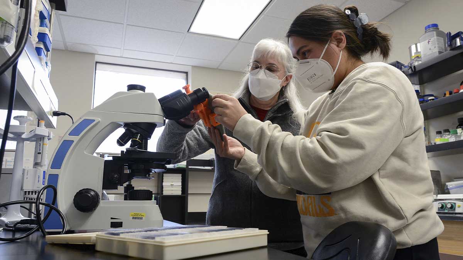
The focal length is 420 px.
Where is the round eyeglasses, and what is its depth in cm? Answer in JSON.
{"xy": [266, 68], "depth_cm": 161.0}
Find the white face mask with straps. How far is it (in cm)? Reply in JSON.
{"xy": [316, 73], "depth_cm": 128.5}
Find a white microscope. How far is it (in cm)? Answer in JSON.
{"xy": [118, 170], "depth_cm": 111.1}
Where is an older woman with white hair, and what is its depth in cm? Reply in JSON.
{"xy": [236, 185], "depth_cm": 151.0}
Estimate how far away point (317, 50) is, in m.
1.247
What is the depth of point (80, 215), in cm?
103.9
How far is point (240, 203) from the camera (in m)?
1.490
